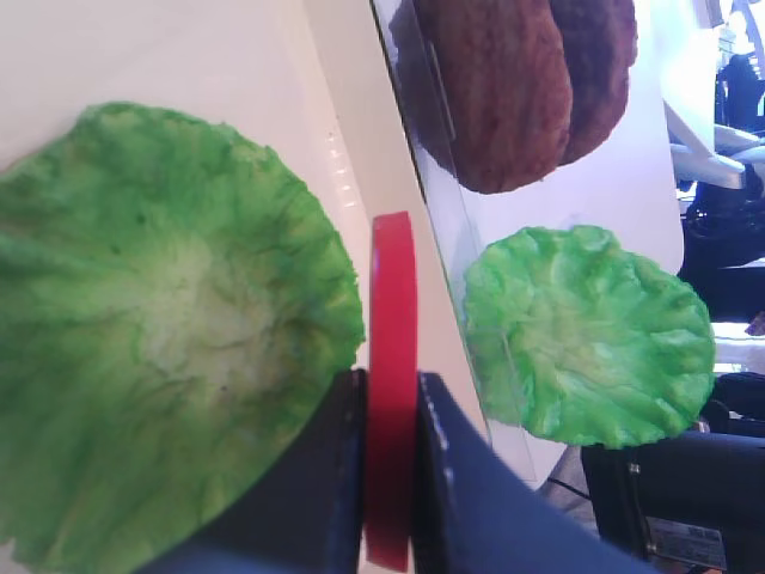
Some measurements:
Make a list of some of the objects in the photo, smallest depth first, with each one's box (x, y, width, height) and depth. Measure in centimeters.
- green lettuce leaf: [0, 103, 363, 471]; 15.2 cm
- brown burger patty: [397, 0, 176, 194]; 20.3 cm
- brown burger patty: [550, 0, 87, 164]; 21.8 cm
- green lettuce leaf: [464, 226, 251, 221]; 27.9 cm
- white tray: [374, 0, 309, 488]; 50.3 cm

